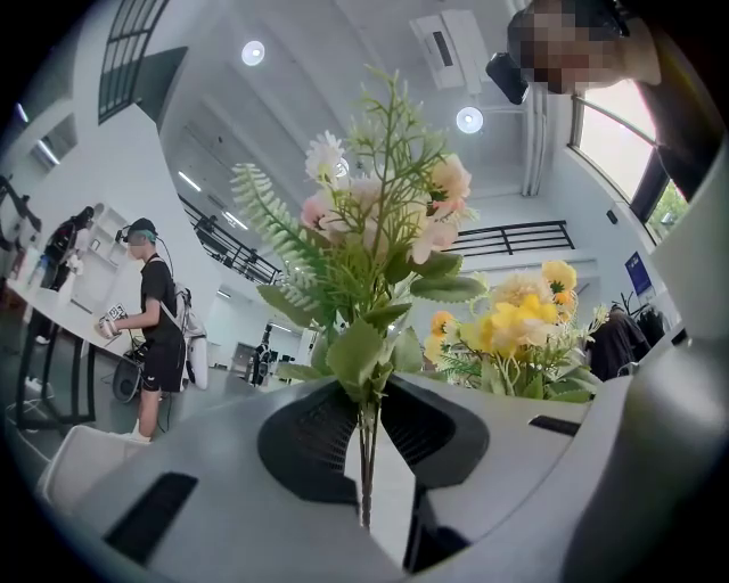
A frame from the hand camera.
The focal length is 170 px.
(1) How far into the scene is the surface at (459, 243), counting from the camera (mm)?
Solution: 3147 mm
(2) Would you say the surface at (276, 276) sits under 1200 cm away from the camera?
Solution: yep
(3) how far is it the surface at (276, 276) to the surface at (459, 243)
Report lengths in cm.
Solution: 534 cm
